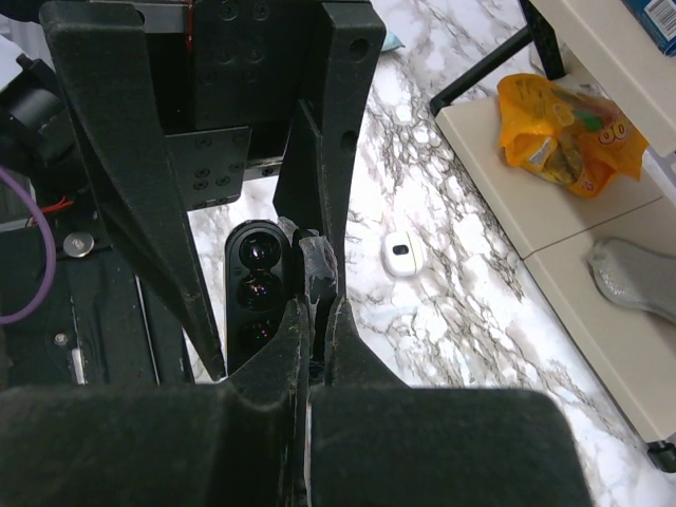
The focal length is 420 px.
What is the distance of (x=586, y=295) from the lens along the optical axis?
48.1 cm

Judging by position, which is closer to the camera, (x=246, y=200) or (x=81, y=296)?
(x=81, y=296)

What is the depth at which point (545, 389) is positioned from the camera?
0.46 m

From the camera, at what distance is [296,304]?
0.444ft

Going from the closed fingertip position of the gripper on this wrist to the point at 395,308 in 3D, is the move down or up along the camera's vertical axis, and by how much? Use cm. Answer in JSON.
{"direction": "down", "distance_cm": 4.0}

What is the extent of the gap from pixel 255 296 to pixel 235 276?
10 mm

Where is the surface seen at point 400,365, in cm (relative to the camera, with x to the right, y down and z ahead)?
(6.4, 11.8, 44.4)

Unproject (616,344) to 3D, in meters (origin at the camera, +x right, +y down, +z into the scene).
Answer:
(0.307, 0.099, 0.458)

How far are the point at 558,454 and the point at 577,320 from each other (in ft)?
1.66

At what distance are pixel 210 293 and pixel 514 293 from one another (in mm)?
355

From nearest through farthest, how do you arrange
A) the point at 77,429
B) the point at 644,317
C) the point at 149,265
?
the point at 77,429
the point at 149,265
the point at 644,317

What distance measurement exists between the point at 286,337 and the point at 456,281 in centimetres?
41.7

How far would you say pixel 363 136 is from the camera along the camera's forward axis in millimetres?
562

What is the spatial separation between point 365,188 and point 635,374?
0.37 meters

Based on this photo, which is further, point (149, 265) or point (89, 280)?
point (89, 280)

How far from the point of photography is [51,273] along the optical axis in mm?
370

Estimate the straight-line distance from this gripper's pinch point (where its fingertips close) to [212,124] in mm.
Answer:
80

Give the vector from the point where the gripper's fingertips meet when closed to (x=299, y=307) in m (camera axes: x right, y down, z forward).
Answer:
(-0.007, -0.003, -0.016)

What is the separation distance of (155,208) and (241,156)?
0.178ft

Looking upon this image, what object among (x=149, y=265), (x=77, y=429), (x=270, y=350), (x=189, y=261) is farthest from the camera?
(x=149, y=265)

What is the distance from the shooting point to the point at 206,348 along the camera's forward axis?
0.484ft

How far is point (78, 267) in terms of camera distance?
17.14 inches

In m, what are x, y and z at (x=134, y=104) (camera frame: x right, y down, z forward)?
(-0.057, -0.042, 0.113)

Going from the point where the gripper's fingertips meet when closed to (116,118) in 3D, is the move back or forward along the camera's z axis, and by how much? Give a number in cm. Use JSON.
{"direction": "back", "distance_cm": 3.7}

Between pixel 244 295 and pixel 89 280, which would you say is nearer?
pixel 244 295

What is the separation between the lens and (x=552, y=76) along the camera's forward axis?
0.61 meters

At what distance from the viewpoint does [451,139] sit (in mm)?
563
